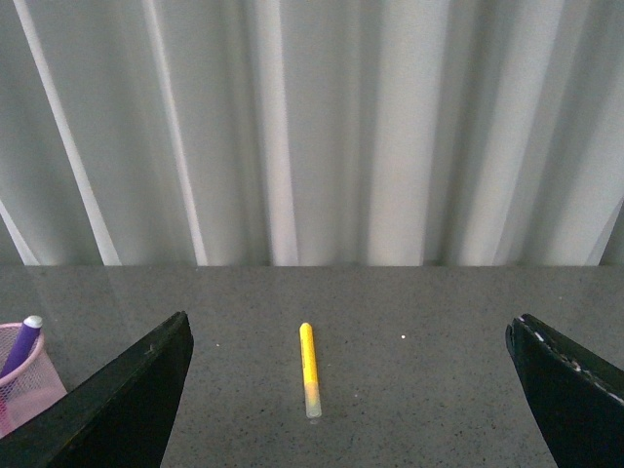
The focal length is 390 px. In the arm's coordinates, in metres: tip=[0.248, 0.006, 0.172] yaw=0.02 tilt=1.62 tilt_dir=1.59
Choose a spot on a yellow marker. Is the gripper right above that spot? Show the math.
Yellow marker: at (308, 358)
Spot straight below the gripper: below the image
Gap right in the image ~ -0.023 m
Gap up in the image ~ 0.264 m
Image right, in the arm's axes = (cos(yaw), sin(yaw)) = (cos(0.02), sin(0.02)) = (1.000, 0.020)
Image up, in the arm's axes = (-sin(yaw), cos(yaw)) = (-0.020, 1.000)
Move = gap right * image right + gap up * image up = -0.023 * (1.000, 0.020) + 0.264 * (-0.020, 1.000) = (-0.028, 0.264) m
Target = tip + move = (0.248, 0.006) + (-0.028, 0.264) = (0.220, 0.270) m
Distance to move = sqrt((-0.028)**2 + 0.264**2) = 0.265 m
Lined up (within 0.02 m)? 0.265 >= 0.02, so no
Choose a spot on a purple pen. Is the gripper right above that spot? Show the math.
Purple pen: at (31, 327)
Spot straight below the gripper: below the image
Gap right in the image ~ -0.272 m
Gap up in the image ~ 0.196 m
Image right, in the arm's axes = (cos(yaw), sin(yaw)) = (cos(0.02), sin(0.02)) = (1.000, 0.020)
Image up, in the arm's axes = (-sin(yaw), cos(yaw)) = (-0.020, 1.000)
Move = gap right * image right + gap up * image up = -0.272 * (1.000, 0.020) + 0.196 * (-0.020, 1.000) = (-0.276, 0.191) m
Target = tip + move = (0.248, 0.006) + (-0.276, 0.191) = (-0.028, 0.197) m
Distance to move = sqrt((-0.276)**2 + 0.191**2) = 0.336 m
Lined up (within 0.02 m)? 0.336 >= 0.02, so no
